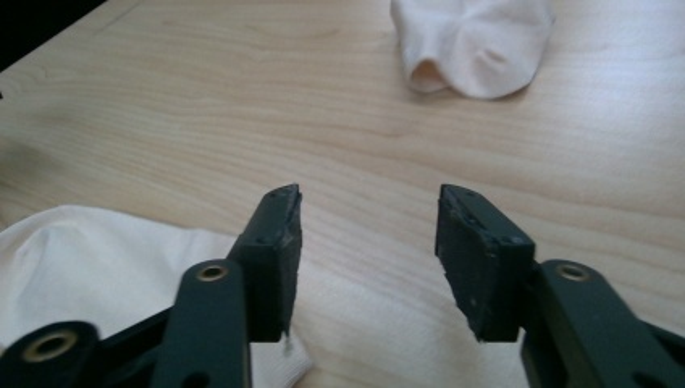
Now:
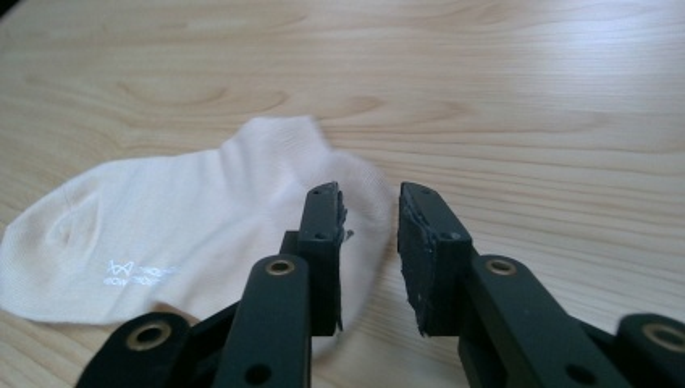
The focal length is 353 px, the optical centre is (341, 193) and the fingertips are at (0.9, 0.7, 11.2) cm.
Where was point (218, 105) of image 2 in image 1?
[333, 39]
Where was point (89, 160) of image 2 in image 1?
[230, 67]
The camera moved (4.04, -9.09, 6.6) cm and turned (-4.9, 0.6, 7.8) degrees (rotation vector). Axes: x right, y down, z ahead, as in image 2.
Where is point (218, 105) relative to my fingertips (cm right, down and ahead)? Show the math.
Same point in image 1: (333, 39)
Lens distortion: small
With the camera's turn undone = (333, 39) rotated by (4.9, -0.6, -7.8) degrees = (305, 4)
Shift in y = 4 − 105 = -101 px
Pixels from centre = 4 − 193 = -189 px
Depth = (focal length × move down − pixels from centre × move ahead) ÷ shift = (353 × (-9.09) − (-189) × 6.6) ÷ (-101) = (-3208.77 − (-1247.4)) ÷ (-101) = -1961.37 ÷ (-101) = 19.4 cm
Right of the camera = (x − centre x) × depth ÷ focal length = (218 − 341) × 19.4 ÷ 353 = -6.8 cm
Down from the camera = (y − centre y) × depth ÷ focal length = (105 − 193) × 19.4 ÷ 353 = -4.8 cm
From the fingertips = (right, down, depth) − fingertips = (-6.8, -4.8, 19.4) − (0.9, 0.7, 11.2) = (-7.7, -5.5, 8.2) cm
Would the fingertips close on that exact spot? no
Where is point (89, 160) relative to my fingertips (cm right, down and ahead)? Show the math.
Same point in image 1: (230, 67)
Lens distortion: small
With the camera's turn undone = (230, 67) rotated by (4.9, -0.6, -7.8) degrees = (203, 49)
Shift in x = 203 − 89 = 114 px
Pixels from centre = 203 − 341 = -138 px
Depth = (focal length × move right − pixels from centre × move ahead) ÷ shift = (353 × 4.04 − (-138) × 6.6) ÷ 114 = (1426.12 − (-910.8)) ÷ 114 = 2336.92 ÷ 114 = 20.5 cm
Right of the camera ≈ -14.8 cm
Down from the camera ≈ -1.9 cm
From the fingertips = (right, down, depth) − fingertips = (-14.8, -1.9, 20.5) − (0.9, 0.7, 11.2) = (-15.7, -2.6, 9.3) cm
Would the fingertips close on that exact spot? no
